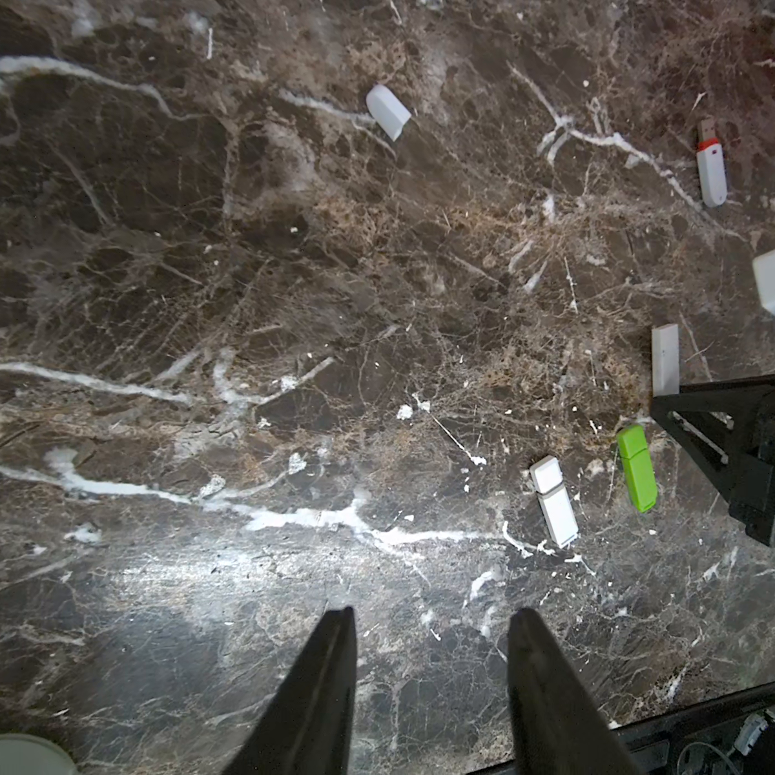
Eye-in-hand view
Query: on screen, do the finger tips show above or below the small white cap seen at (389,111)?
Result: Below.
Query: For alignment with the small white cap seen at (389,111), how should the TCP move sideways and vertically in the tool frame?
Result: Left: 19 mm, up: 105 mm.
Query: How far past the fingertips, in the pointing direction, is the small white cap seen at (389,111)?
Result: 183 mm.
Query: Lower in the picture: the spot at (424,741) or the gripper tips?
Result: The spot at (424,741).
